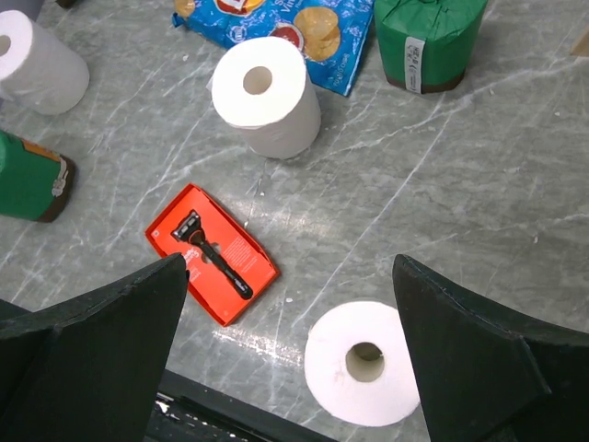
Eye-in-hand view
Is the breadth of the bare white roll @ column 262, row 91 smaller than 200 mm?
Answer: yes
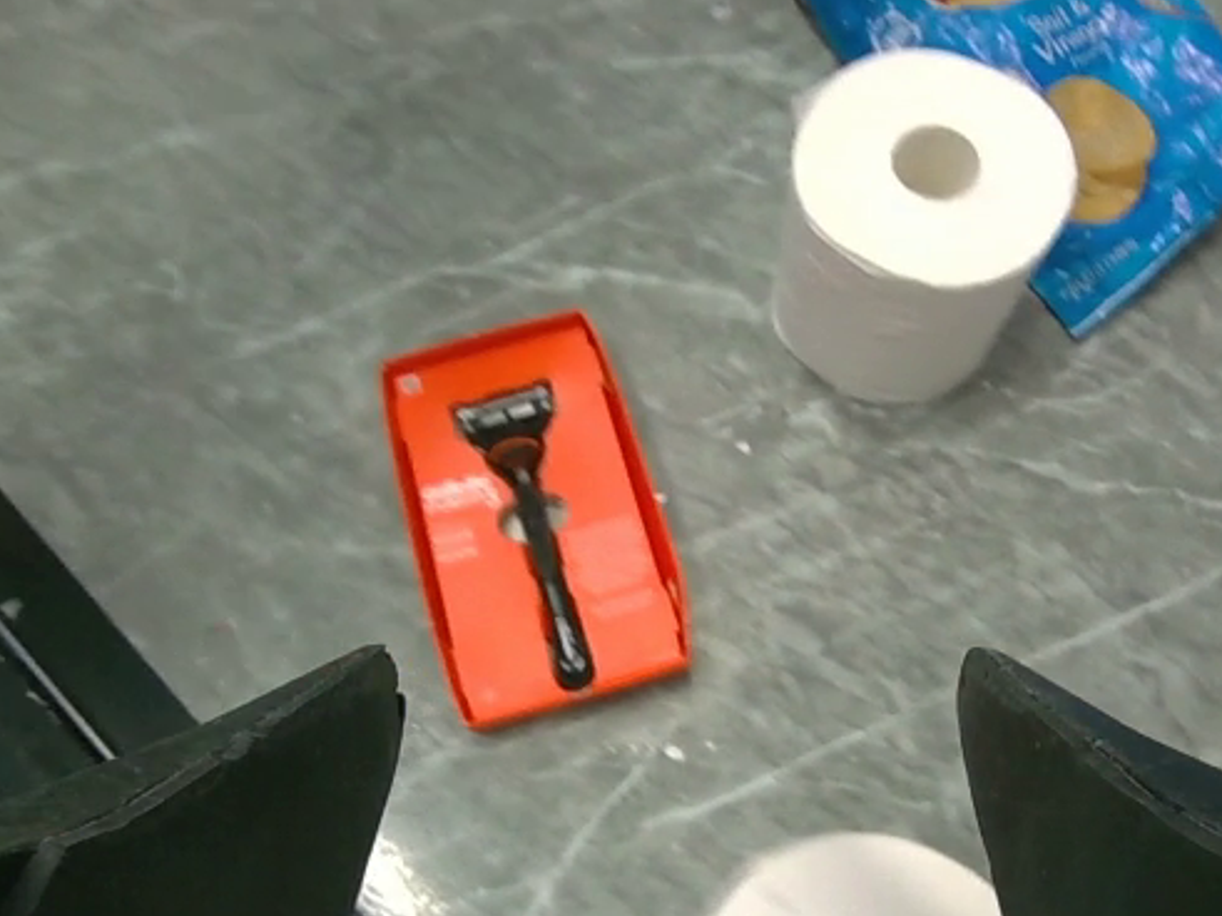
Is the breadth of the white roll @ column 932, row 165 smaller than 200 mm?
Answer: yes
